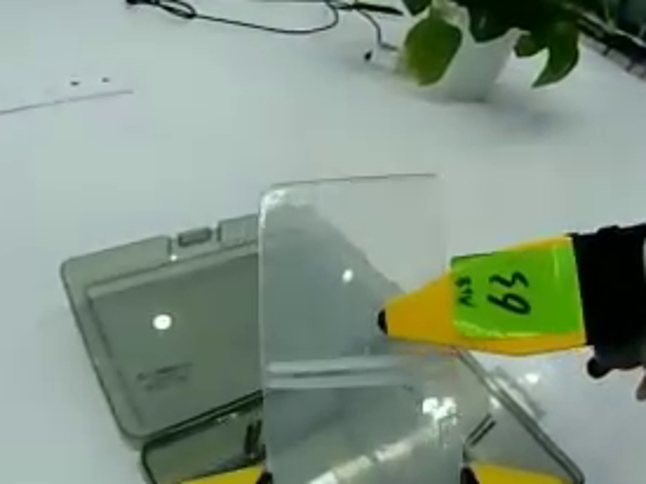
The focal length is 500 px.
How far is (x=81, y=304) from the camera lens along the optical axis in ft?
0.736

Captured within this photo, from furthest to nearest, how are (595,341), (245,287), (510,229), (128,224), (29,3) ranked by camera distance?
(29,3)
(510,229)
(128,224)
(245,287)
(595,341)

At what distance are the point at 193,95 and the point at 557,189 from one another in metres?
0.409

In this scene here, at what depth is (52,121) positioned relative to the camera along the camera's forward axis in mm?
389

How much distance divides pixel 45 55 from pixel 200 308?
17.34 inches

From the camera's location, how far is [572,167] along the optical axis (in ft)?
1.894

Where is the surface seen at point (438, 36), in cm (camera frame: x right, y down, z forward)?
(13.6, -25.2, 55.7)

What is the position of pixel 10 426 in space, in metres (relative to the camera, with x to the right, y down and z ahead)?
(-0.152, 0.086, 0.192)

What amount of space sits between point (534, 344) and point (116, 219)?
28.6cm

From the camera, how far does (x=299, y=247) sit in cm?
14.2

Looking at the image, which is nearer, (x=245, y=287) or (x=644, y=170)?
(x=245, y=287)

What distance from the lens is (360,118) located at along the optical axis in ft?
1.699

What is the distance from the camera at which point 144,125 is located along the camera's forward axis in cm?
41.3

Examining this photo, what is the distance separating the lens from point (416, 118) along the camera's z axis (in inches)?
21.89

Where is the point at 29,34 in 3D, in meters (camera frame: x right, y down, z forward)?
(-0.392, -0.273, 0.530)

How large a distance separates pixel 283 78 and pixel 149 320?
0.400m

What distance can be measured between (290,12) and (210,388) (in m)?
0.735

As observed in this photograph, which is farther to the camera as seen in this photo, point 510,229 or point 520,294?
point 510,229

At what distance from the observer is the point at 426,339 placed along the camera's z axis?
0.385 feet

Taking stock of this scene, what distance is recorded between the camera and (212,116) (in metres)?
0.449

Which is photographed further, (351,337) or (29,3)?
(29,3)

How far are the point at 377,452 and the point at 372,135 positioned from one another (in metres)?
0.412

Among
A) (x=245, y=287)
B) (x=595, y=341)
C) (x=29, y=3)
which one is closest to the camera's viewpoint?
(x=595, y=341)
